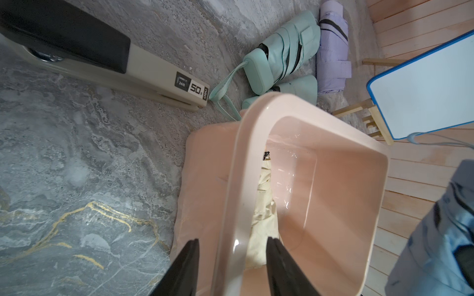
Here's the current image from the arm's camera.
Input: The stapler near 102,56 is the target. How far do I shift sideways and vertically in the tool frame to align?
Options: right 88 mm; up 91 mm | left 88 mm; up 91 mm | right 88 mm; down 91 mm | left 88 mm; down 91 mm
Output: left 88 mm; up 91 mm
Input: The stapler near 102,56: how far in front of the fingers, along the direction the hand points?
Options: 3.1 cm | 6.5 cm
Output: 6.5 cm
